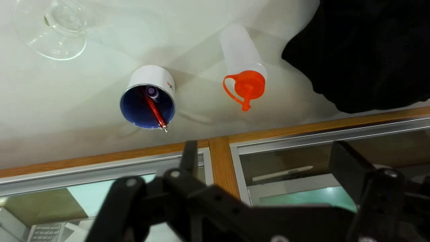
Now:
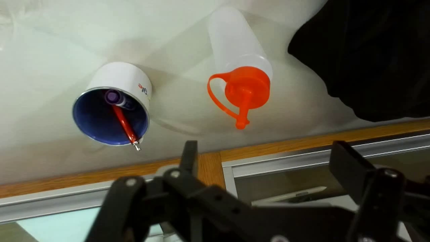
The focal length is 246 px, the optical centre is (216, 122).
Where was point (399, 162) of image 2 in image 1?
[369, 145]
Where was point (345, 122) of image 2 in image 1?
[330, 115]
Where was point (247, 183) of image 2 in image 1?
[249, 160]
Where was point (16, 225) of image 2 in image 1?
[66, 190]
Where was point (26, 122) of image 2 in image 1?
[74, 112]
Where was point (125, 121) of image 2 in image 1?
[156, 110]
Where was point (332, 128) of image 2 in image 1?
[320, 120]
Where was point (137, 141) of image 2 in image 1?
[166, 125]
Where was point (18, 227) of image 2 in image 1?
[68, 192]
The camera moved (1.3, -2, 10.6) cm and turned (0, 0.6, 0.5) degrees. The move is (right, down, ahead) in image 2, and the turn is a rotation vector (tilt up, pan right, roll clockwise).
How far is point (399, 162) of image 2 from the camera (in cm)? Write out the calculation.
In image 1: (369, 145)
Lens distortion: small
With the camera's turn undone = (369, 145) rotated by (0, -0.6, -0.5) degrees = (366, 144)
Parallax in x = 366 - 399 = -33 px
Pixels from centre = 366 - 216 = 150 px
Depth = (focal length * move right - pixels from centre * move ahead) / parallax = (246 * 1.3 - 150 * 10.6) / (-33) = (319.8 - 1590) / (-33) = -1270.2 / (-33) = 38.5 cm
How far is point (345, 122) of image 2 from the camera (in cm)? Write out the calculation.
In image 1: (330, 115)
Lens distortion: small
With the camera's turn undone = (330, 115) rotated by (0, -0.6, -0.5) degrees = (327, 114)
Parallax in x = 327 - 345 = -18 px
Pixels from centre = 327 - 216 = 111 px
Depth = (focal length * move right - pixels from centre * move ahead) / parallax = (246 * 1.3 - 111 * 10.6) / (-18) = (319.8 - 1176.6) / (-18) = -856.8 / (-18) = 47.6 cm
